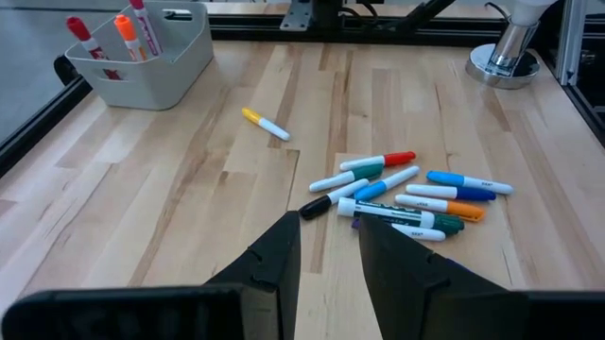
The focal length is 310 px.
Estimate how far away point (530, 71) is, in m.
0.443
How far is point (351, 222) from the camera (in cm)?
31.2
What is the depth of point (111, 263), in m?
0.293
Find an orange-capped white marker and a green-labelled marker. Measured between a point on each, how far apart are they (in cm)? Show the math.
Orange-capped white marker: at (471, 212), depth ~ 30.3 cm
Green-labelled marker: at (369, 171), depth ~ 34.3 cm
Gap in the image plane ~ 10.3 cm
Depth gap = 34.3 - 30.3 = 4.0 cm
Distance = sqrt(gap in the image plane**2 + depth gap**2) = sqrt(10.3**2 + 4.0**2) = 11.0 cm
